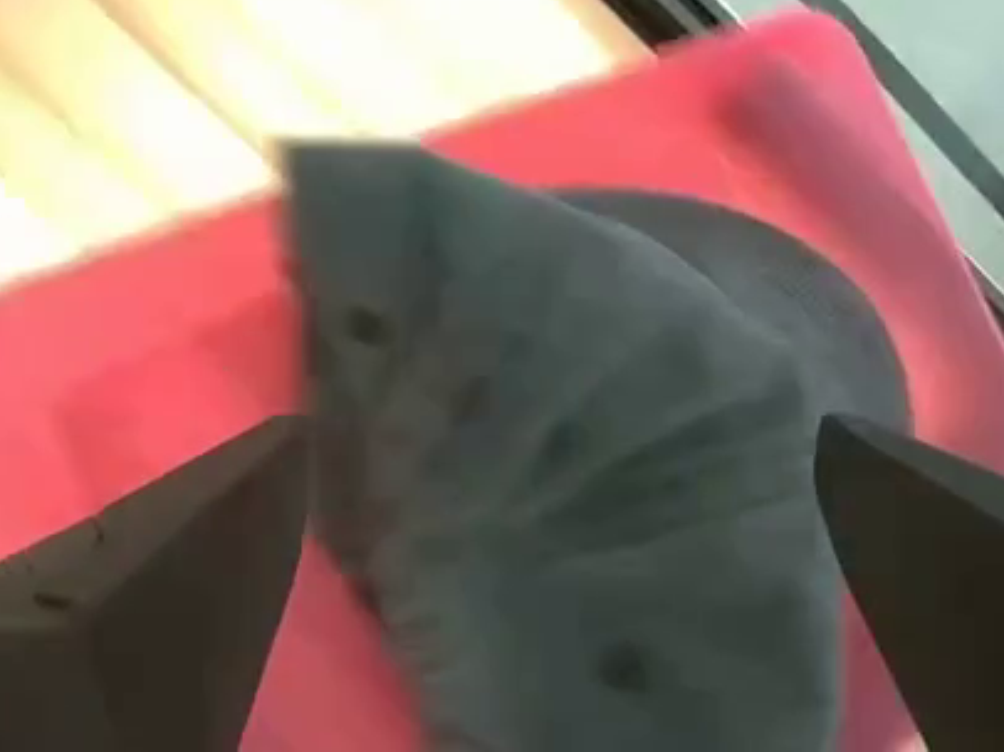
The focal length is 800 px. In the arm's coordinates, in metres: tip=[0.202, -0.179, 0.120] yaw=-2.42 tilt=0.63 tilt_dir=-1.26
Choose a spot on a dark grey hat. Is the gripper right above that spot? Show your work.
Dark grey hat: pixel (574, 431)
Going straight down, the gripper lands at: (471, 458)
Gap right in the picture ~ 0.019 m
Gap up in the picture ~ 0.005 m
Picture right, in the arm's axes = (cos(yaw), sin(yaw)) = (cos(-2.42), sin(-2.42)) = (-0.751, -0.661)
Picture up, in the arm's axes = (-sin(yaw), cos(yaw)) = (0.661, -0.751)
Move = gap right * picture right + gap up * picture up = 0.019 * (-0.751, -0.661) + 0.005 * (0.661, -0.751) = (-0.011, -0.016) m
New position = tip + move = (0.202, -0.179) + (-0.011, -0.016) = (0.191, -0.195) m
Length of the move = sqrt((-0.011)**2 + (-0.016)**2) = 0.019 m
Lined up (within 0.02 m)? 0.019 < 0.02, so yes
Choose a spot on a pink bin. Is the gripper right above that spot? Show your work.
Pink bin: pixel (58, 359)
Going straight down, the gripper lands at: (471, 458)
Gap right in the picture ~ -0.094 m
Gap up in the picture ~ 0.027 m
Picture right, in the arm's axes = (cos(yaw), sin(yaw)) = (cos(-2.42), sin(-2.42)) = (-0.751, -0.661)
Picture up, in the arm's axes = (-sin(yaw), cos(yaw)) = (0.661, -0.751)
Move = gap right * picture right + gap up * picture up = -0.094 * (-0.751, -0.661) + 0.027 * (0.661, -0.751) = (0.088, 0.042) m
New position = tip + move = (0.202, -0.179) + (0.088, 0.042) = (0.290, -0.137) m
Length of the move = sqrt(0.088**2 + 0.042**2) = 0.098 m
Lined up (within 0.02 m)? 0.098 >= 0.02, so no
